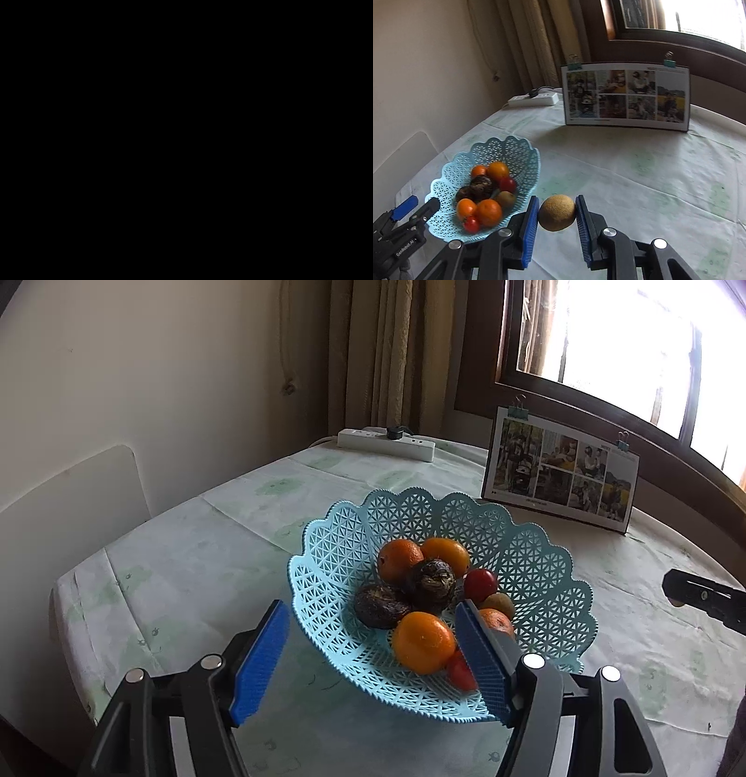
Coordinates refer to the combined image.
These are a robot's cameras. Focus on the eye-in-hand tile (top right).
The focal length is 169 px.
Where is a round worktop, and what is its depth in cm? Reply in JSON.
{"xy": [654, 185], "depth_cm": 22.0}
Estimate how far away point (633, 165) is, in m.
0.260
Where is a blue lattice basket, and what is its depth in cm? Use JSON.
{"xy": [521, 152], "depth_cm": 29.3}
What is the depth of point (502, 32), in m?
0.698
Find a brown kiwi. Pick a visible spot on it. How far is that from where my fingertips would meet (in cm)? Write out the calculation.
Where the fingertips would meet: pixel (558, 204), depth ≈ 12.9 cm
Brown kiwi: pixel (556, 215), depth ≈ 10.7 cm
Forward = object depth − fingertip depth = 10.7 − 12.9 = -2.2 cm
Right of the fingertips ≈ -0.1 cm
Down from the fingertips ≈ 0.2 cm
Straight-line distance = √(forward² + right² + down²) = √((-2.2)² + (-0.1)² + 0.2²) = 2.2 cm
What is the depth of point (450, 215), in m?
0.234
